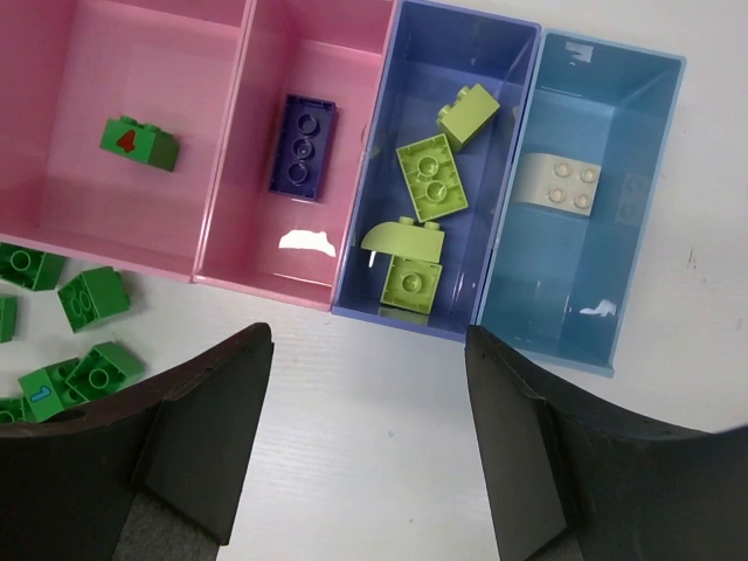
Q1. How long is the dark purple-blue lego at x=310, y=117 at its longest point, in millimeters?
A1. Around 61 millimeters, longest side.

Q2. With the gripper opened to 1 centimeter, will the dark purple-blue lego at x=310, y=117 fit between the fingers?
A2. no

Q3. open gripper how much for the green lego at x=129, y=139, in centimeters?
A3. Probably around 2.4 centimeters.

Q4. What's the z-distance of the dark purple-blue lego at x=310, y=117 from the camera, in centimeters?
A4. About 29.0 centimeters.

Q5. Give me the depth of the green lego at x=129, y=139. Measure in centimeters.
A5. The camera is 27.4 centimeters from the green lego at x=129, y=139.

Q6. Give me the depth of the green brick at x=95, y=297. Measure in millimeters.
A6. About 281 millimeters from the camera.

